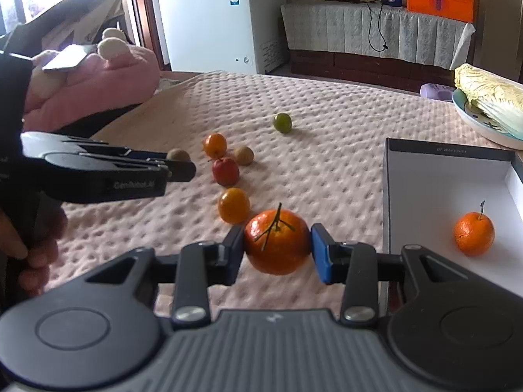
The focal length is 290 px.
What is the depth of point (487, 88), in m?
0.365
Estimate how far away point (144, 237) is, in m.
0.265
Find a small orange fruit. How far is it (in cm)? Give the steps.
Location: (234, 204)
Edge pixels: (217, 208), (249, 204)
Apparent span = sqrt((249 - 217)^2 + (208 - 204)^2) = 32 px
Actual span: about 3.1 cm
Distance from the camera = focal length * actual span / apparent span = 290 * 3.1 / 32 = 28.1 cm
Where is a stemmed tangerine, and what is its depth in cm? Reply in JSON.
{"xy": [277, 245], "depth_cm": 12.5}
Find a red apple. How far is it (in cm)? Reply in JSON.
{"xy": [225, 171], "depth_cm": 31.7}
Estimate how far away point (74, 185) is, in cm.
12.9
